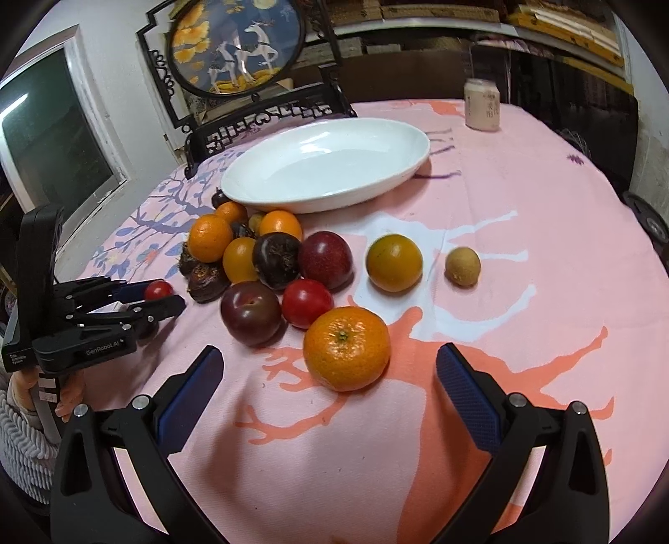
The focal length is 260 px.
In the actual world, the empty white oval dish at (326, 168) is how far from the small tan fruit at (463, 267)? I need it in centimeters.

approximately 22.3 centimeters

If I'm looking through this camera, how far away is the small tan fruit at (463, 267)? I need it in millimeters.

approximately 146 millimeters

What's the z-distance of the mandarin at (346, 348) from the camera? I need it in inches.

approximately 4.5 inches

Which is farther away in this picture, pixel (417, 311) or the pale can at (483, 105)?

the pale can at (483, 105)

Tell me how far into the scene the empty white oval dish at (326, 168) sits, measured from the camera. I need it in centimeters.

approximately 30.5 centimeters

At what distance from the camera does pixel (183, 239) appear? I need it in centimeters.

approximately 27.6 centimeters

